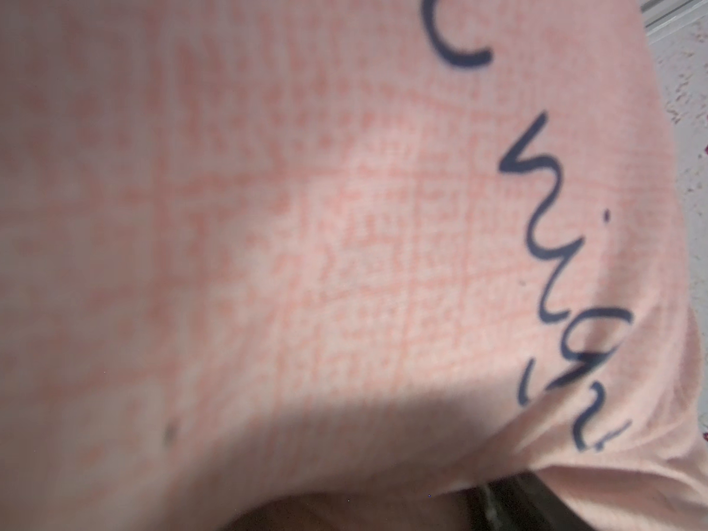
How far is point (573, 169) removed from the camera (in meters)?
0.07

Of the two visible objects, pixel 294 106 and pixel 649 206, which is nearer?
pixel 294 106

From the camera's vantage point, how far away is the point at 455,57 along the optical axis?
0.183 feet

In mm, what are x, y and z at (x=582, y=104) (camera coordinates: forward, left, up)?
(70, -55, 36)

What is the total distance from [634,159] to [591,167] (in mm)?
22

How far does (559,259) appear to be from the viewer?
0.233 feet

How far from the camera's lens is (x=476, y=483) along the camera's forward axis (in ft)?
0.21

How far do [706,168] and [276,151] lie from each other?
505mm

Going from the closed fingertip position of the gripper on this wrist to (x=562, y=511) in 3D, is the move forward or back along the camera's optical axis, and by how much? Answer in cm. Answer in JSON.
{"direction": "back", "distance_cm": 4.1}

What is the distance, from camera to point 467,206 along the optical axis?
0.06 meters

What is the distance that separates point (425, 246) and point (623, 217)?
2.52 inches

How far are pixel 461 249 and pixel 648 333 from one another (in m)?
0.07

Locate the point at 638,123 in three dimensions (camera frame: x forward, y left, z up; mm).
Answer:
(82, -81, 38)

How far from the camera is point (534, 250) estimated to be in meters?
0.07

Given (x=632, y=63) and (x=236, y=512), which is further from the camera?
(x=632, y=63)

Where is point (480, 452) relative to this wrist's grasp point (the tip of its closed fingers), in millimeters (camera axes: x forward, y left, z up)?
(-25, -28, 8)

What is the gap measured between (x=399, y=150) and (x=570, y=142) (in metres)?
0.05

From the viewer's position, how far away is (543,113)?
64 millimetres

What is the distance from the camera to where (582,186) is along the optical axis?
0.235 ft

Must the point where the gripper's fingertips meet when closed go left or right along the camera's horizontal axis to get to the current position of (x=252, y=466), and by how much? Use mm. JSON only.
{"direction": "left", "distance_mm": 22}

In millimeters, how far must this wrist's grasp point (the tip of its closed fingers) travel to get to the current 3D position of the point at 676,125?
493

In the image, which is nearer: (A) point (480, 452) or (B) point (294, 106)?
(B) point (294, 106)

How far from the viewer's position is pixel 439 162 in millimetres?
56

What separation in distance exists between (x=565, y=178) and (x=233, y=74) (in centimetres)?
7.3

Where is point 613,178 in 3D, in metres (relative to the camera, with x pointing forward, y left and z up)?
(0.077, -0.069, 0.022)
